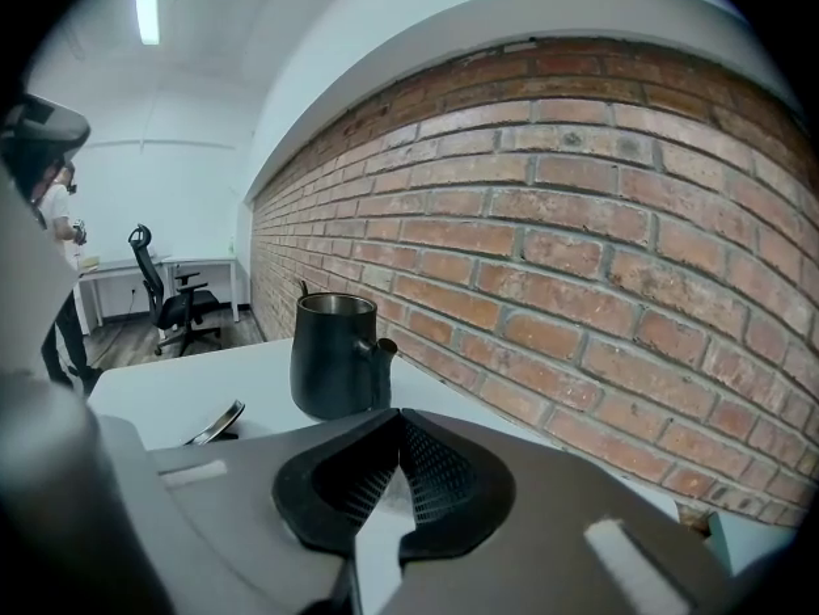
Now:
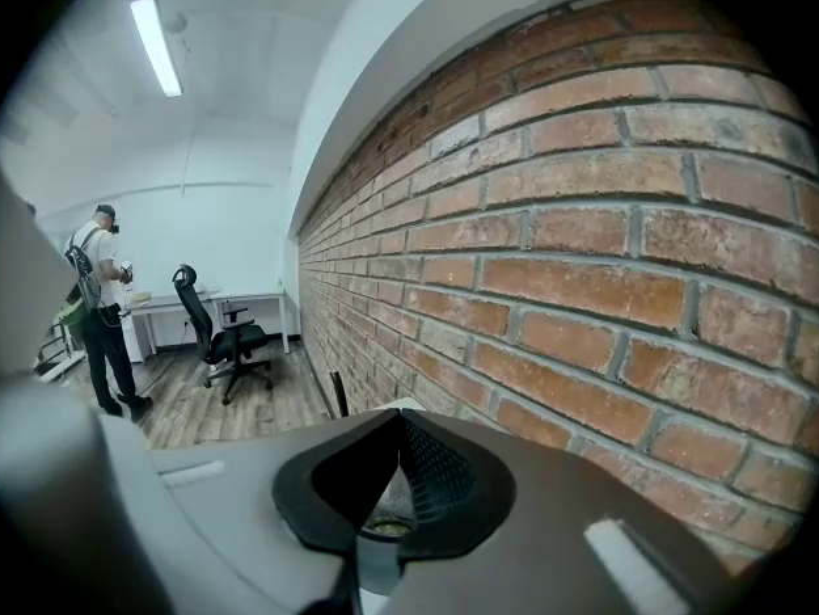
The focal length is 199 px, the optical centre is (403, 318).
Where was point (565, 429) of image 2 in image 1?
[449, 324]
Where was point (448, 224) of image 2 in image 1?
[386, 198]
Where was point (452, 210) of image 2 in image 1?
[389, 188]
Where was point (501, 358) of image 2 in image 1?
[411, 284]
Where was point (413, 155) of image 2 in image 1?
[370, 144]
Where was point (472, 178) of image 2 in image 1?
[404, 168]
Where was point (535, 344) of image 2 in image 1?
[429, 271]
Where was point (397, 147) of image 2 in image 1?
[359, 135]
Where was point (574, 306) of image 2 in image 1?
[450, 246]
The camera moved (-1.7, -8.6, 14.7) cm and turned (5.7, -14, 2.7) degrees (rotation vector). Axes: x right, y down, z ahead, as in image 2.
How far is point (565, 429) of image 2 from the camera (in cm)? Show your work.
Same point in image 1: (449, 324)
Lens distortion: too large to triangulate
Estimated depth ≈ 17.1 cm
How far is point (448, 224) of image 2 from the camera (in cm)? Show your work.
Same point in image 1: (386, 198)
Lens distortion: too large to triangulate
Estimated depth ≈ 29.6 cm
